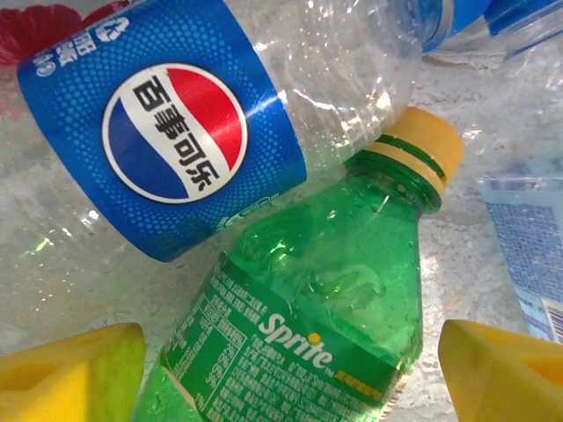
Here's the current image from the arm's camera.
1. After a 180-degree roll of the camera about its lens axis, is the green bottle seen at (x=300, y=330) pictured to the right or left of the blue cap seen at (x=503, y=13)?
right
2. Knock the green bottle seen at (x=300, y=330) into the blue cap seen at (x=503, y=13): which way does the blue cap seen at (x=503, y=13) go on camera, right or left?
right
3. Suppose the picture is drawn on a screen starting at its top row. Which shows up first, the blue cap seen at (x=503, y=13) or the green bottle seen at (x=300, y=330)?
the blue cap
